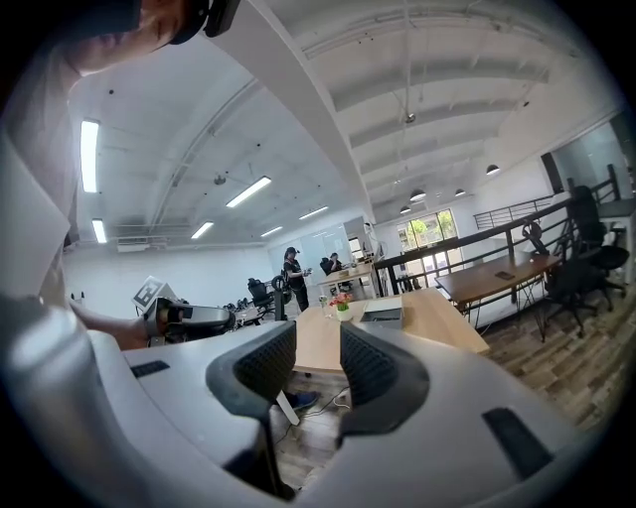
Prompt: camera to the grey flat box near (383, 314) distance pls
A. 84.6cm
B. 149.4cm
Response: A

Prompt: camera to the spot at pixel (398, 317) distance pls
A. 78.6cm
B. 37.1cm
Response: A

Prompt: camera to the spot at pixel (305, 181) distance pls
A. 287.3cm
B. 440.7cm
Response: B

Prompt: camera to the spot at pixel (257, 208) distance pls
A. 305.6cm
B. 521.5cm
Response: B

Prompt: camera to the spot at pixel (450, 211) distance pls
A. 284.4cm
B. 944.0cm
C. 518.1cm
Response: C

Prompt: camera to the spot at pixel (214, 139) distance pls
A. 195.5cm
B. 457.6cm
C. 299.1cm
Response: A

